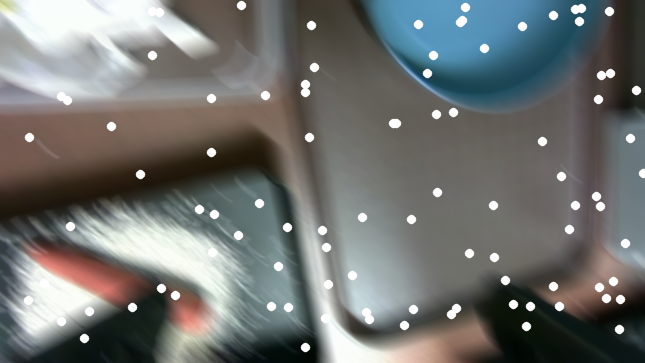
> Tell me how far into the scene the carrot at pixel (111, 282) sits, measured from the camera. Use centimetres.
24.3 centimetres
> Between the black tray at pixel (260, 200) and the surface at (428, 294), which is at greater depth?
the surface at (428, 294)
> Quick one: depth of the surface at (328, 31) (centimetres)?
25.8 centimetres
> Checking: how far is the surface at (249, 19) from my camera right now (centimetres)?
24.5 centimetres
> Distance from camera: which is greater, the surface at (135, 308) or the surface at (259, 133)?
the surface at (259, 133)
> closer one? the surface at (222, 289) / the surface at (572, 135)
the surface at (222, 289)
